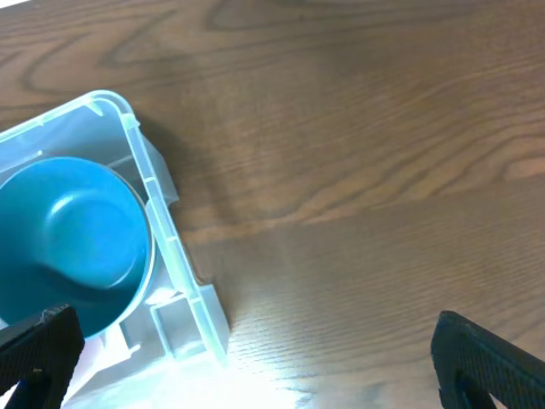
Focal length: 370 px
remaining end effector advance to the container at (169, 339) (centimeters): 24
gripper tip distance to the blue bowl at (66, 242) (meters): 0.36
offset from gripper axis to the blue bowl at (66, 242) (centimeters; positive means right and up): -20, -13
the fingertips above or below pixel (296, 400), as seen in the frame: above
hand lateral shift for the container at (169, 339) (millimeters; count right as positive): -93
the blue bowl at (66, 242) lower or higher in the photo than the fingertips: higher
